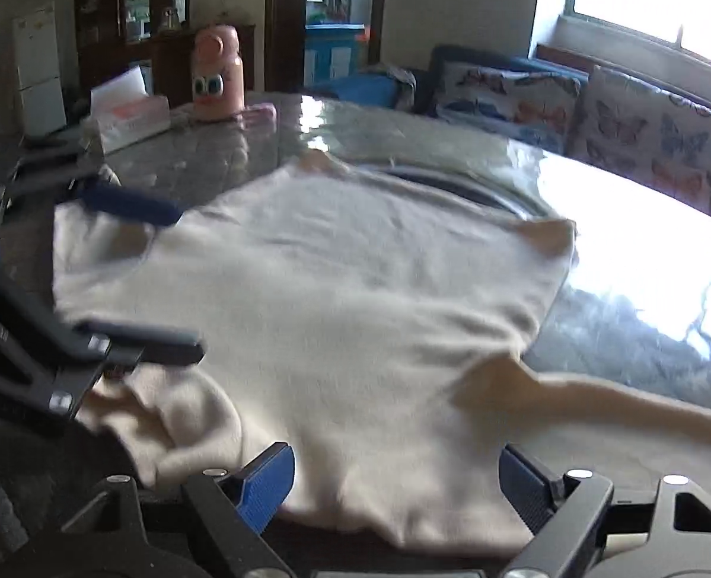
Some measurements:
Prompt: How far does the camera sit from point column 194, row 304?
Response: Its depth is about 0.259 m.

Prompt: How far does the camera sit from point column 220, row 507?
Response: Its depth is about 0.074 m.

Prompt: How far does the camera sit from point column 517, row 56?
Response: Its depth is about 1.795 m.

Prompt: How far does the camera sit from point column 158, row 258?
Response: Its depth is about 0.298 m.

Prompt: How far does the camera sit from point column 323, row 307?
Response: Its depth is about 0.264 m.

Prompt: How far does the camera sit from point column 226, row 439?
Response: Its depth is about 0.171 m.

